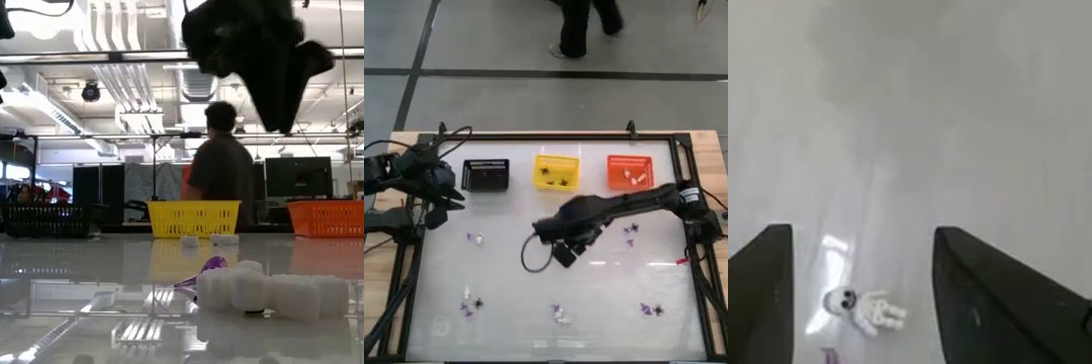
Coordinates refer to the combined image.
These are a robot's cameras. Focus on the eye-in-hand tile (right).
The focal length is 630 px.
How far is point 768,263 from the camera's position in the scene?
87mm

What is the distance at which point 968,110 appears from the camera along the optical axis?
33.8 centimetres

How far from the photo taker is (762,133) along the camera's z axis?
298mm

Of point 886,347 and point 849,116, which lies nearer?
point 886,347

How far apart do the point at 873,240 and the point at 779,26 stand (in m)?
0.12

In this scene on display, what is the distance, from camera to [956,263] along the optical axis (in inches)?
3.69

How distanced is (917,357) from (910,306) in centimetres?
2.2

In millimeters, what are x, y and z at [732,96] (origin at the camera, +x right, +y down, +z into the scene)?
(-87, -42, 298)

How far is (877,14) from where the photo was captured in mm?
335

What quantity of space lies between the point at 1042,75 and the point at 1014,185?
68 millimetres

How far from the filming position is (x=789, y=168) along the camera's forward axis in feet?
0.98

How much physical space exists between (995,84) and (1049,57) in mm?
39

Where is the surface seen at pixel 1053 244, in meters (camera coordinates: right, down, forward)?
(0.070, 0.031, 0.332)

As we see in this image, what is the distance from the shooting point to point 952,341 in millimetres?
98

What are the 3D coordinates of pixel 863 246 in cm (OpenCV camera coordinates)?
(-2.3, 3.0, 30.0)

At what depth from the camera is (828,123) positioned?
1.017 feet

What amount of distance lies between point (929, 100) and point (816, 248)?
99mm

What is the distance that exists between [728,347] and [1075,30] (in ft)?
1.13

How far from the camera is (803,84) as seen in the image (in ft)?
1.02
